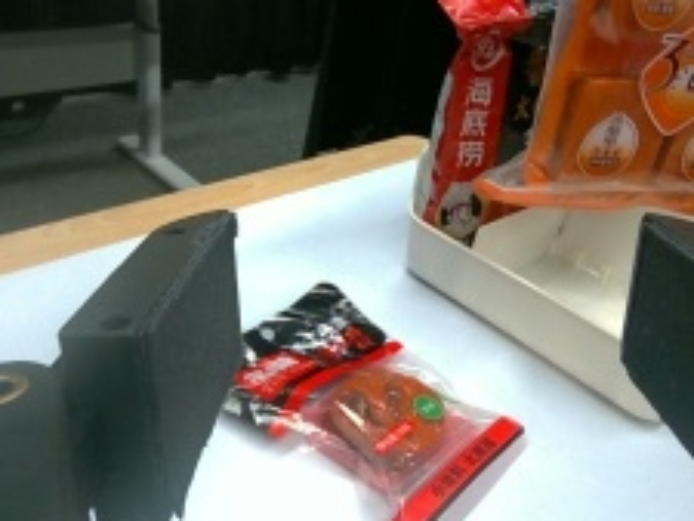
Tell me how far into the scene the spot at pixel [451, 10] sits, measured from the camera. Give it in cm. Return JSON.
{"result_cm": 38.1}
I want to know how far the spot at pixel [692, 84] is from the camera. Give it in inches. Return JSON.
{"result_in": 13.3}
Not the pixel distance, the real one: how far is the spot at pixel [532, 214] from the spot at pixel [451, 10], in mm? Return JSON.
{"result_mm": 170}
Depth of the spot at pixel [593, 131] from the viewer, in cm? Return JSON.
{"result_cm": 35.0}
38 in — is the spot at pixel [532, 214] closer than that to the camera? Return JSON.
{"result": true}
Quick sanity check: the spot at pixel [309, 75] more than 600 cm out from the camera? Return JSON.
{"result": false}
